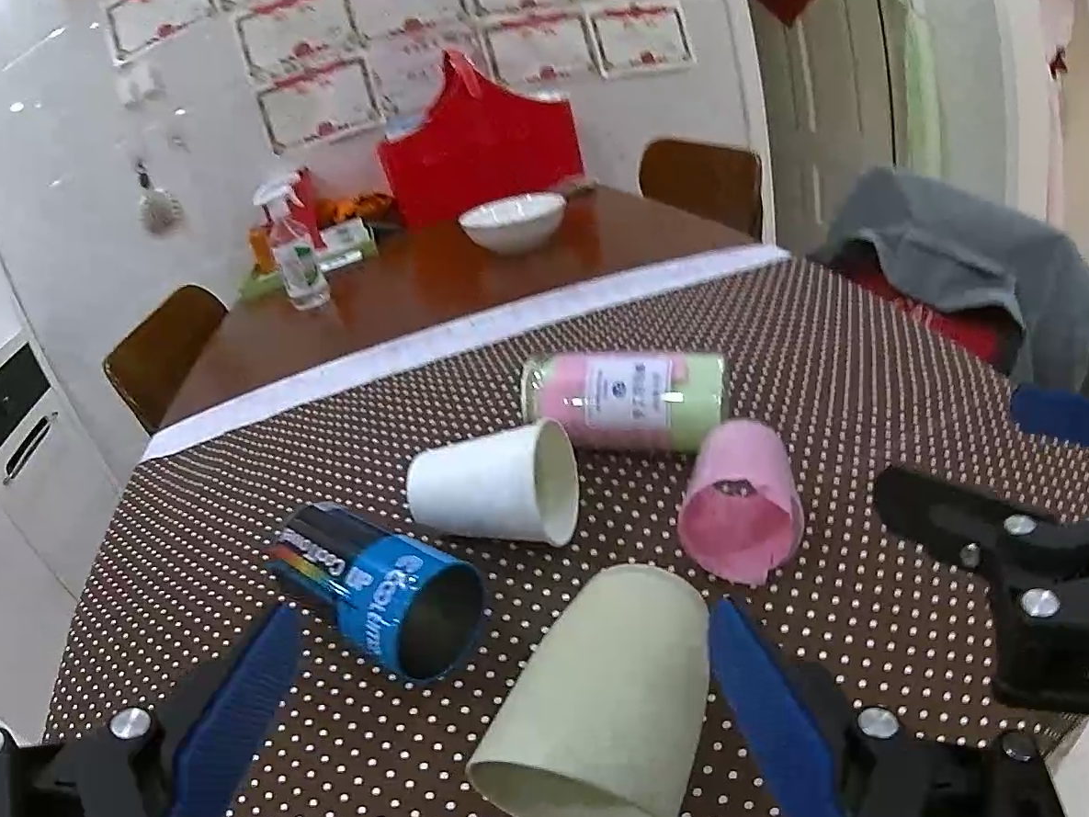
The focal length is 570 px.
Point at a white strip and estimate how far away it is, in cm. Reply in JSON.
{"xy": [482, 328], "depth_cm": 61.0}
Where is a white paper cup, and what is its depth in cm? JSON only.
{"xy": [513, 482], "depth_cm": 30.2}
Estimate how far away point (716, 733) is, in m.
0.219
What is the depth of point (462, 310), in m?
0.678
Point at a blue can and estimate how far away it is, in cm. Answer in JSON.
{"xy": [405, 602], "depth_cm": 24.6}
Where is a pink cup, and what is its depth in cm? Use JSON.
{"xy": [743, 519], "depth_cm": 30.9}
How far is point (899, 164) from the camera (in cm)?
159.3
